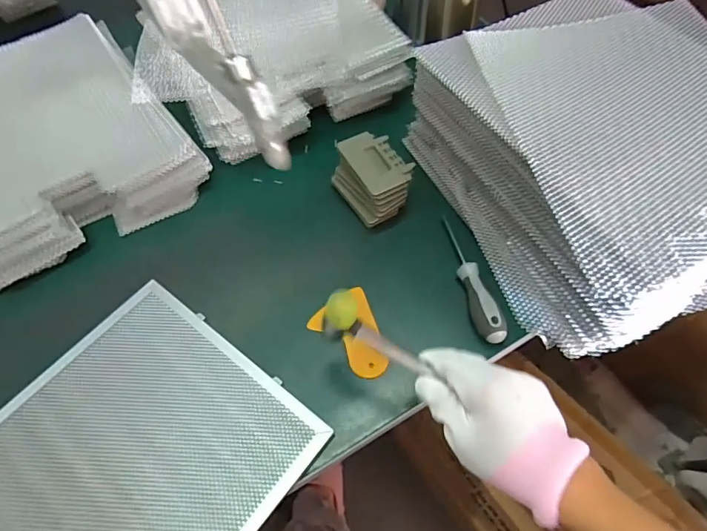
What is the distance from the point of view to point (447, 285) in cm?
49.4

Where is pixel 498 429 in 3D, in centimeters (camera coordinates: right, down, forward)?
(9.5, 10.7, 30.2)

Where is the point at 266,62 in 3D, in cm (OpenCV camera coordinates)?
(-10.4, -24.2, 55.3)

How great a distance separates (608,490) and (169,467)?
1.131 ft

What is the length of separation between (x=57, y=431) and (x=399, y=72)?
54.6cm

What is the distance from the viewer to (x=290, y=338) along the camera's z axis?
19.21 inches

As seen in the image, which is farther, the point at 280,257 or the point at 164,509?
the point at 280,257

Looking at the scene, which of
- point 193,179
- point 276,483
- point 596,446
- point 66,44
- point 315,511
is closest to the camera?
point 276,483

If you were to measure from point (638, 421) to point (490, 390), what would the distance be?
1.765 ft

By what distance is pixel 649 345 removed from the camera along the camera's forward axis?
0.65 meters

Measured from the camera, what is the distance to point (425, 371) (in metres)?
0.36

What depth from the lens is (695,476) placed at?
0.56m

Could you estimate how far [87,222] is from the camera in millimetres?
530

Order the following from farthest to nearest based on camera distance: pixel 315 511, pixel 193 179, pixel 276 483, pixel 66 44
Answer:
pixel 315 511
pixel 66 44
pixel 193 179
pixel 276 483

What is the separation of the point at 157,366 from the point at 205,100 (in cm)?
29.8

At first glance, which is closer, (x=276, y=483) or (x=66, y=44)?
(x=276, y=483)

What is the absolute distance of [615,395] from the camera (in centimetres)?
71.4

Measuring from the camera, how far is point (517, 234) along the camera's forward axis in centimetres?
47.5

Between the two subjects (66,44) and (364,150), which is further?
(66,44)

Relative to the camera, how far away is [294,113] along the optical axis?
0.55 m

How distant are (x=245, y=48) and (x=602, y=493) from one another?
56.6 cm

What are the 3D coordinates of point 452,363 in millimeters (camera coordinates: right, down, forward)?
(72, 71, 336)

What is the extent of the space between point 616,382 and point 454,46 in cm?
56.6
